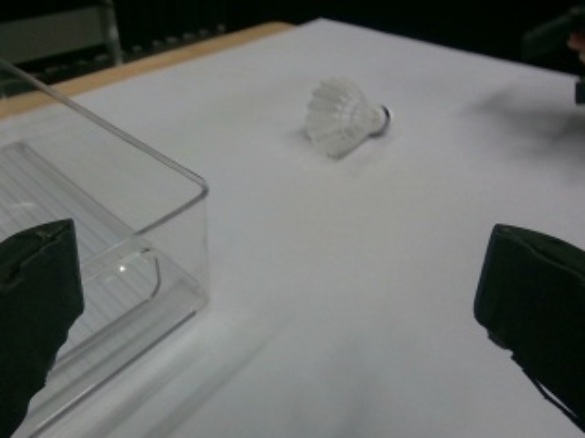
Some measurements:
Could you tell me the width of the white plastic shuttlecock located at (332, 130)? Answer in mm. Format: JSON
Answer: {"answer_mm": 57}
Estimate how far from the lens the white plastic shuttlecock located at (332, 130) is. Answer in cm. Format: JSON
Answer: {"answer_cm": 35}
